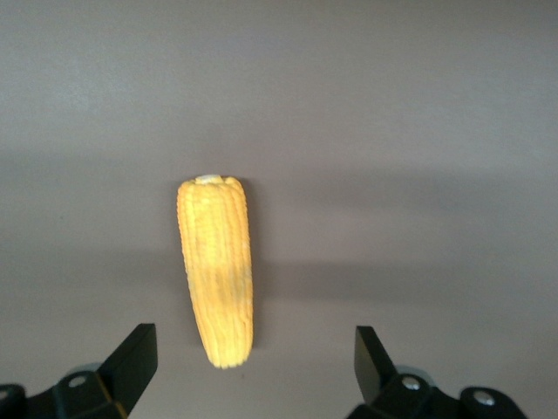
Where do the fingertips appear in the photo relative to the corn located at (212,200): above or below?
below
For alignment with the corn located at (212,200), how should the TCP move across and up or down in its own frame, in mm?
36 millimeters left, then 58 millimeters up
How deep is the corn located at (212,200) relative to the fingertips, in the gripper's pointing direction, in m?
about 0.079 meters
